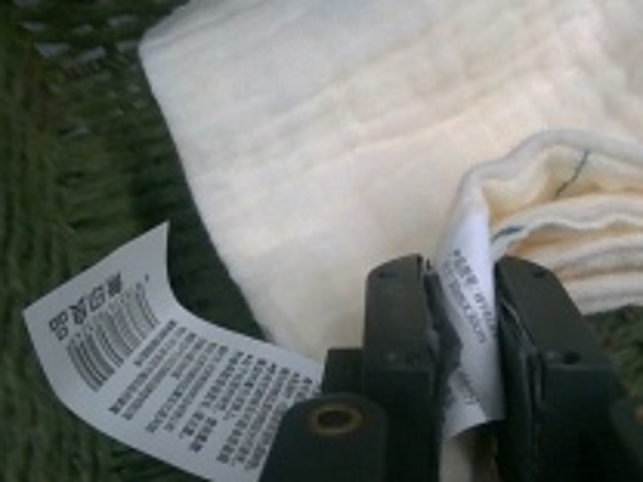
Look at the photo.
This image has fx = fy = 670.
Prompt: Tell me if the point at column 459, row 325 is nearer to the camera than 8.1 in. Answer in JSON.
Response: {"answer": true}

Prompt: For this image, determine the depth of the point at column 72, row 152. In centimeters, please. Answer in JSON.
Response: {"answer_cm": 24.2}

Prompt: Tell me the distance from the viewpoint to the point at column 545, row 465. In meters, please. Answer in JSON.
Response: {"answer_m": 0.072}

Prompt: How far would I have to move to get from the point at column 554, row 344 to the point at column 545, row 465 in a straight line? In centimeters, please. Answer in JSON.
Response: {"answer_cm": 1.4}

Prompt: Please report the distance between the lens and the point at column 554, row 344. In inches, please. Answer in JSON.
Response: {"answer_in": 3.0}

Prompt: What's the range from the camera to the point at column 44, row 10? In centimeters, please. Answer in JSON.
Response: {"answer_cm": 23.7}

